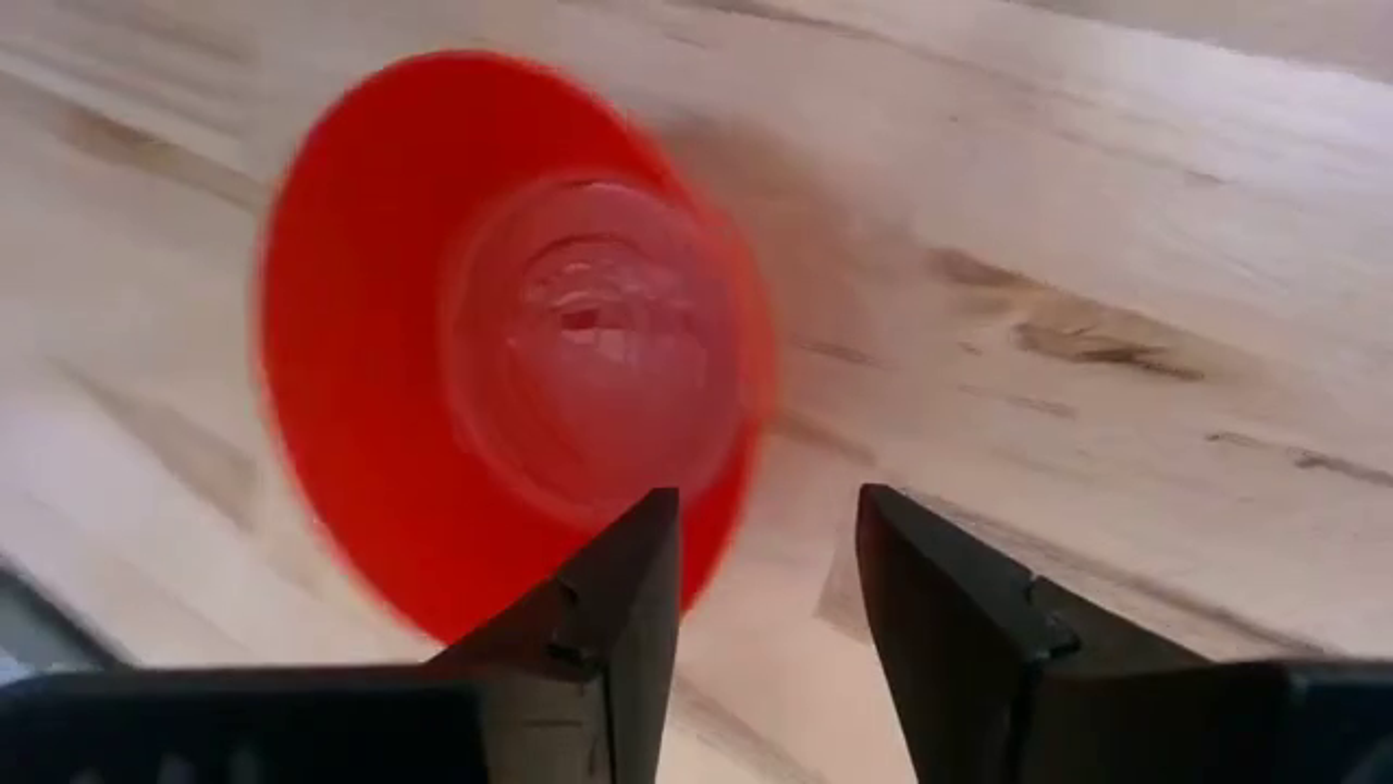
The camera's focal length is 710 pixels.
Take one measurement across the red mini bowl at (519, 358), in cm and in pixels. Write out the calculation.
Actual span ≈ 11.4 cm
Opposite edges: (264, 371), (762, 302)
Span in pixels = √((762 − 264)² + (371 − 302)²) = 503 px
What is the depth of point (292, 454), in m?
0.161
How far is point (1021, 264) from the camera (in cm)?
13.5
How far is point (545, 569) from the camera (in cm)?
17.3
